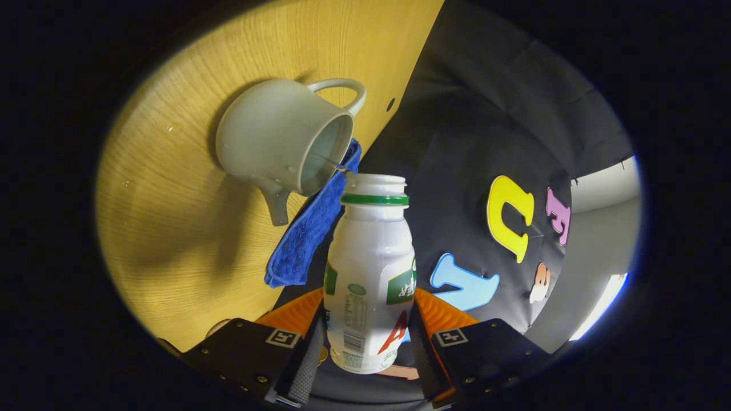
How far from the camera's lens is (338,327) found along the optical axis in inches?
3.79

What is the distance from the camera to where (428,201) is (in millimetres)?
510

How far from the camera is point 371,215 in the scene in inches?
3.60

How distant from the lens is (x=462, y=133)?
0.579 meters

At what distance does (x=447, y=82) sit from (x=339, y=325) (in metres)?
0.940

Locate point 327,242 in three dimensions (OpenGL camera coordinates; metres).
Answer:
(-0.110, -0.102, -0.489)

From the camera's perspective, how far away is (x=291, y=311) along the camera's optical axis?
0.092 meters

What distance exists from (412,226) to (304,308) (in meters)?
0.425

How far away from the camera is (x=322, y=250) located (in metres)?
0.483

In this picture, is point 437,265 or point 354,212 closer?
point 354,212

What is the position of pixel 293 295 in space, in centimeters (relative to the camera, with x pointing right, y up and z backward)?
(-21.7, -28.9, -45.3)

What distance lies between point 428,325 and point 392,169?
0.514m

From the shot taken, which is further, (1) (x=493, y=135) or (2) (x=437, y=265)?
(1) (x=493, y=135)

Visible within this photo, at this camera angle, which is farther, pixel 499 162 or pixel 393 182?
pixel 499 162

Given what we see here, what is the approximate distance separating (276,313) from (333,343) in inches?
2.25

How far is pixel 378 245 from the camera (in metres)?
0.089

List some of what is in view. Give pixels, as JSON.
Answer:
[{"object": "folded blue cloth", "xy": [308, 233]}, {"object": "pale grey teapot", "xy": [280, 137]}, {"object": "white water bottle", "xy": [370, 274]}]

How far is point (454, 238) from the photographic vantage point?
48.1cm
